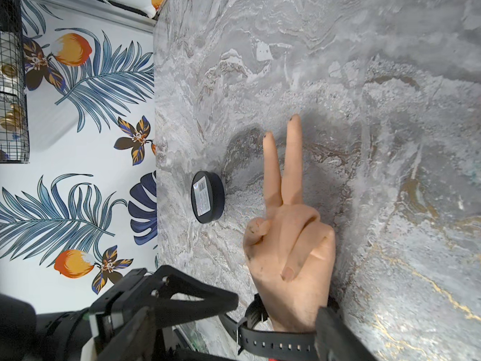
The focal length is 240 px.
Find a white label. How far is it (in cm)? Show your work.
Location: (200, 186)
Edge pixels: (199, 180), (204, 213)
Size in pixels = √((204 - 199)² + (213 - 180)²) = 33 px
Real size ≈ 5.2 cm
Distance = focal length × real size / size in pixels = 240 × 5.2 / 33 = 37.8 cm
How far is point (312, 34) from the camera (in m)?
0.23
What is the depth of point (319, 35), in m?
0.23
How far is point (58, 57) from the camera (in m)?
0.58
